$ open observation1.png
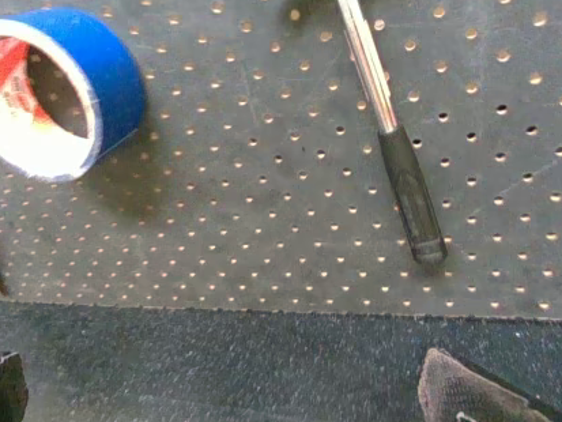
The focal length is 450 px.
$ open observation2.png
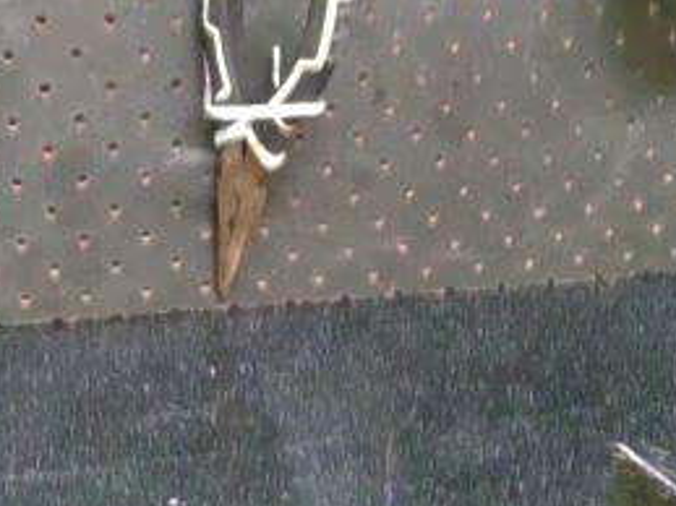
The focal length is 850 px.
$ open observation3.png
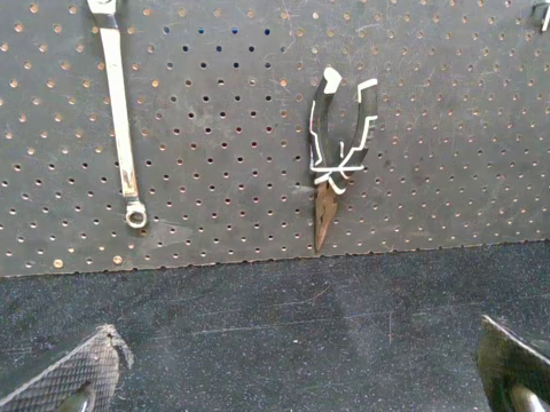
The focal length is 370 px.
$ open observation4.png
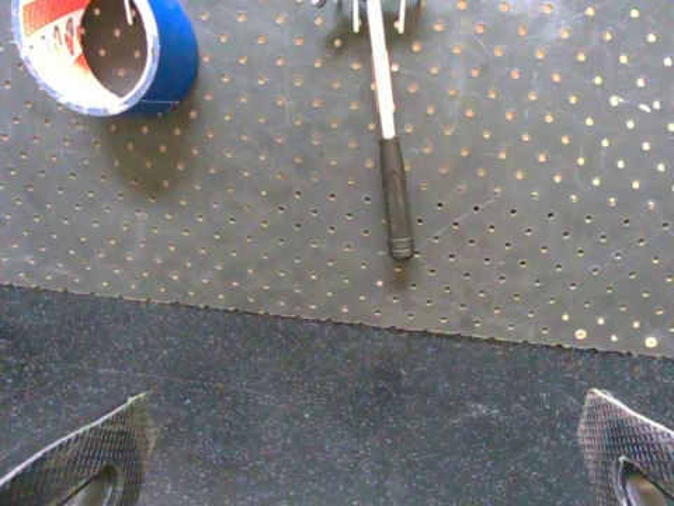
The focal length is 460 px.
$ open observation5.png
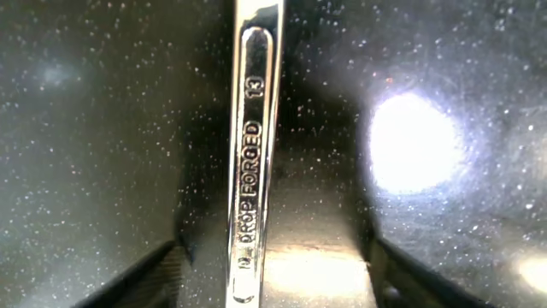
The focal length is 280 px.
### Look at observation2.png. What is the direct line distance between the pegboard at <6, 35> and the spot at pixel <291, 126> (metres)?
Roughly 0.11 meters.

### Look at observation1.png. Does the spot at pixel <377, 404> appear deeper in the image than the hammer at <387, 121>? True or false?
True.

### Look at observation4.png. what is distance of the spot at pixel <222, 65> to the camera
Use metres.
Roughly 0.32 meters.

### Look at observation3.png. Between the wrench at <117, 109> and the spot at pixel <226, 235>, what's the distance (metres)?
Roughly 0.14 meters.

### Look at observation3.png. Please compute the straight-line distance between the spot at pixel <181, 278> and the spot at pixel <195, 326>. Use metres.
Roughly 0.06 meters.

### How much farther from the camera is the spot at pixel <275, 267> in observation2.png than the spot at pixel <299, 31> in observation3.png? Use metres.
0.08 meters.

